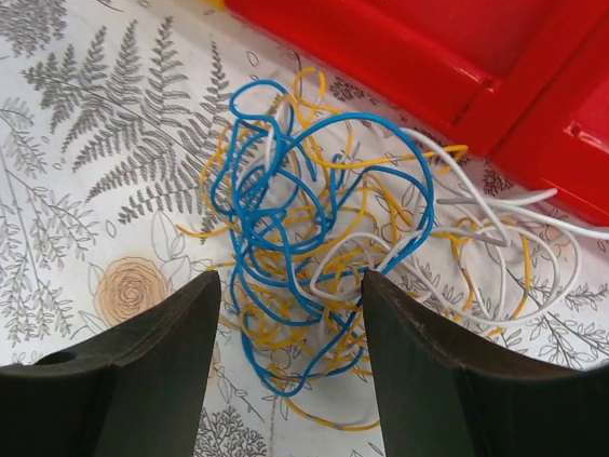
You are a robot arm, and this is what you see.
Prompt: Is point 601,297 nearer the camera than point 586,40, or is it the reverse?
Response: Point 586,40.

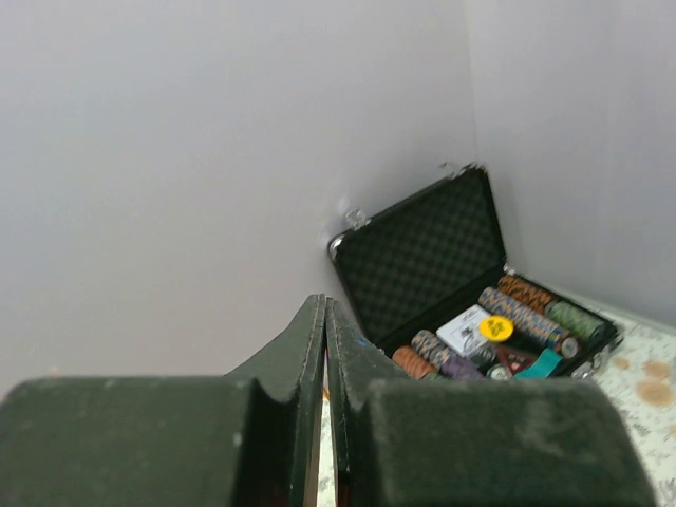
Prompt: Is point 447,358 nearer the camera than point 70,444, or is it the reverse?
Response: Point 70,444.

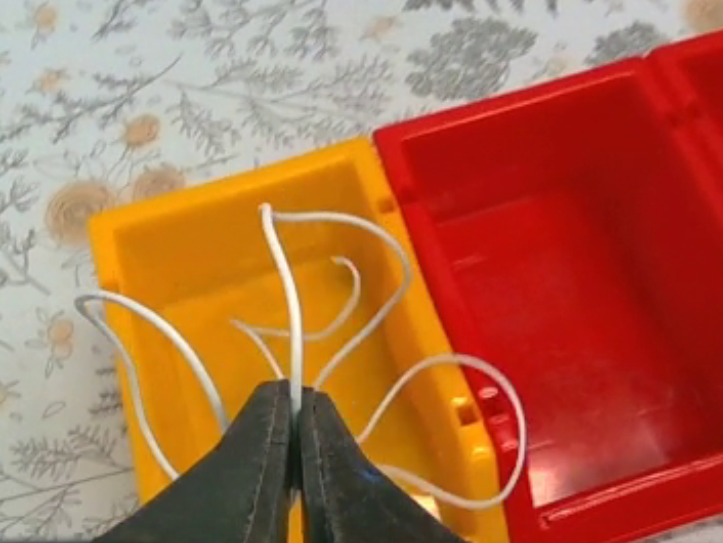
Prompt: Is point 9,89 nearer the camera than point 236,267, or is it the reverse?
Response: Point 236,267.

